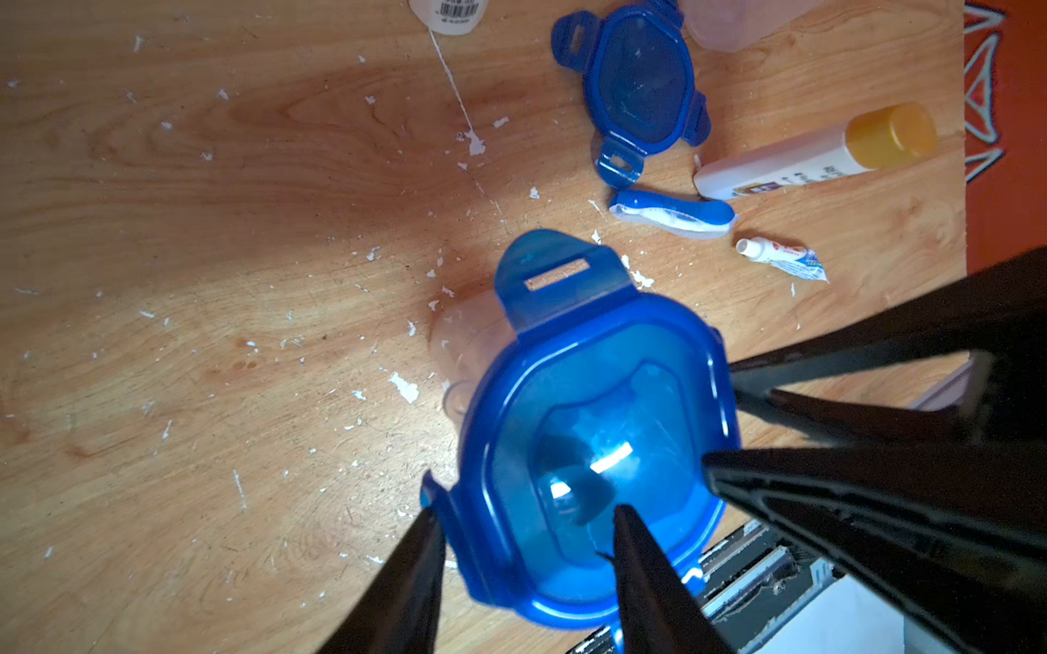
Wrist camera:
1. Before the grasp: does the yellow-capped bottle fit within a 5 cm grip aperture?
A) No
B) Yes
B
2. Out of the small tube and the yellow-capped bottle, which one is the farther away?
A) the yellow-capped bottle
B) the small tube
B
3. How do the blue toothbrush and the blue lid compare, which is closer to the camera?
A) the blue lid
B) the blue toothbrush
A
